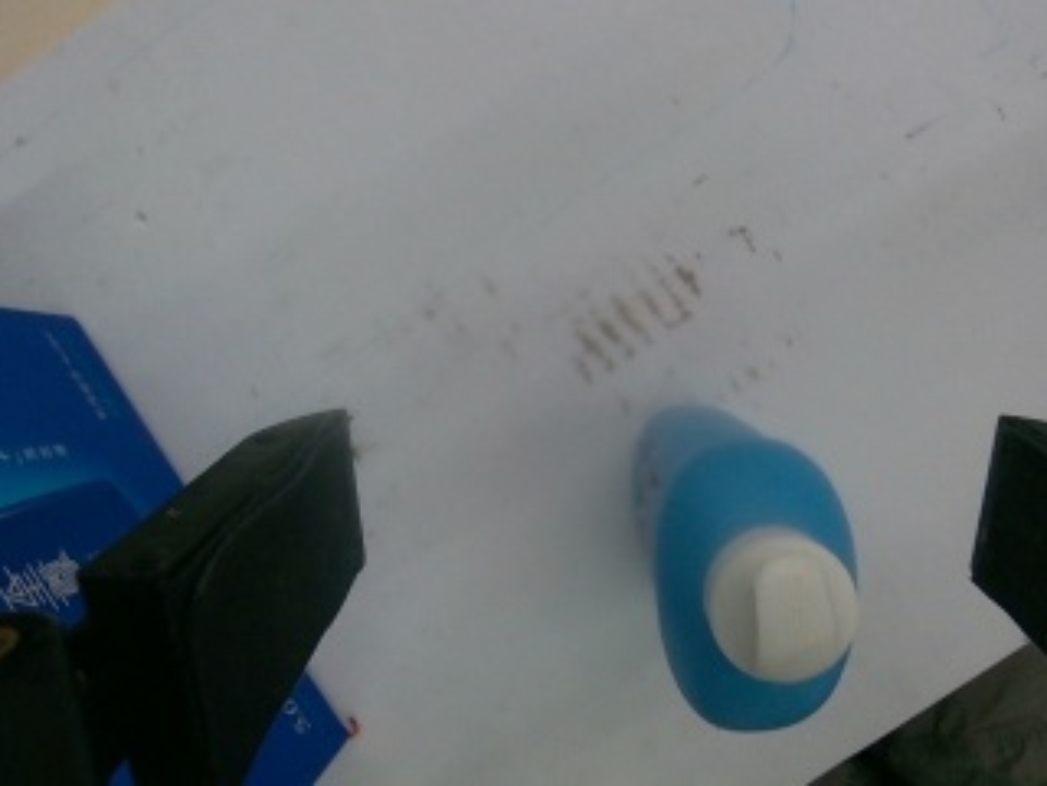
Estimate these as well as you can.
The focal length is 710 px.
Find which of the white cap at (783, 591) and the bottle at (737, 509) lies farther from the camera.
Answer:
bottle
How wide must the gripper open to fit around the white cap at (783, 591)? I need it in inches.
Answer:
1.2
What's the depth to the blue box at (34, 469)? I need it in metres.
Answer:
0.266
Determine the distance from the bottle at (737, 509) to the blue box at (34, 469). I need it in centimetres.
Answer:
26.3
